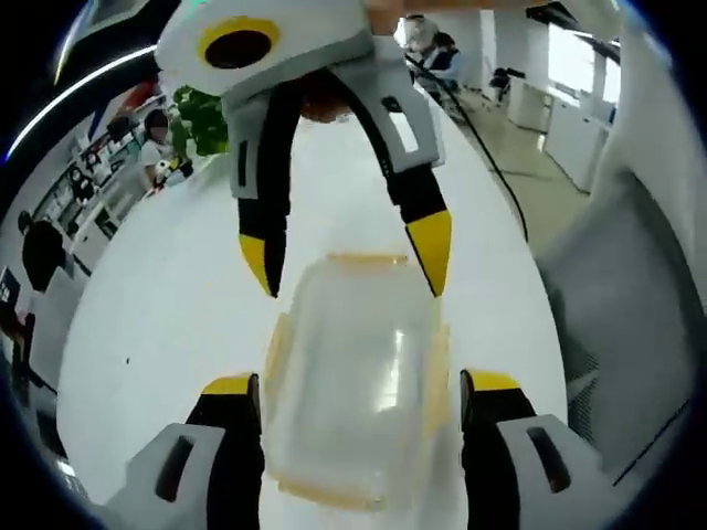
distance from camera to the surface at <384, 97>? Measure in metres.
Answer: around 0.082 m
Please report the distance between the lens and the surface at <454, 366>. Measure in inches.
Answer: around 7.4 in
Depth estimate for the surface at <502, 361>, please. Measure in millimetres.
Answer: around 180 mm
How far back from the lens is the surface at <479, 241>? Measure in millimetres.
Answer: around 270 mm
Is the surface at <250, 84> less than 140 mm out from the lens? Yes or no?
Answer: yes
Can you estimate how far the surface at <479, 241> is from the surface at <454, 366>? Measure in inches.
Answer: around 6.4 in
